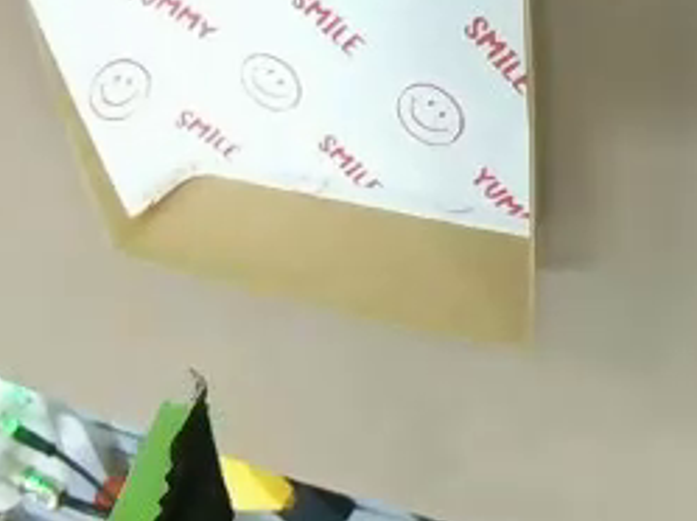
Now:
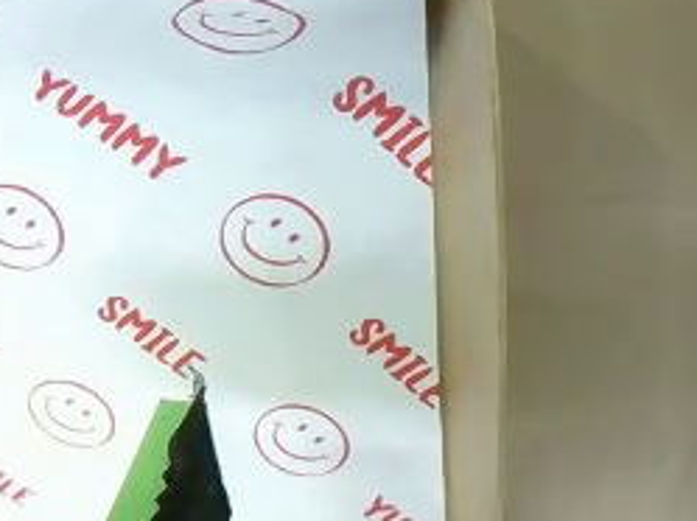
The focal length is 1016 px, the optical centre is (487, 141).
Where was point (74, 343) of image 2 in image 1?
[275, 25]
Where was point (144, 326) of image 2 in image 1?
[323, 13]
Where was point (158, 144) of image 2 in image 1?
out of view
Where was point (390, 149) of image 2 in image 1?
out of view
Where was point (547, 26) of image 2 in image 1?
out of view
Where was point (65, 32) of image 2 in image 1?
out of view
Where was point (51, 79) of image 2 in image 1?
out of view
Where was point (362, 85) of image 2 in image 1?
out of view
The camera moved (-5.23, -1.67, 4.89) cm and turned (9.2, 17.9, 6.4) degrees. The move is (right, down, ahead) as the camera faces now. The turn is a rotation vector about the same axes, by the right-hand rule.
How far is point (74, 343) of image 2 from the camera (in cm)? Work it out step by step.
In image 1: (275, 25)
Lens distortion: too large to triangulate
Depth by eye ≈ 16.8 cm
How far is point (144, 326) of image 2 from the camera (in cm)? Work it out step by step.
In image 1: (323, 13)
Lens distortion: too large to triangulate
Depth by eye ≈ 16.6 cm
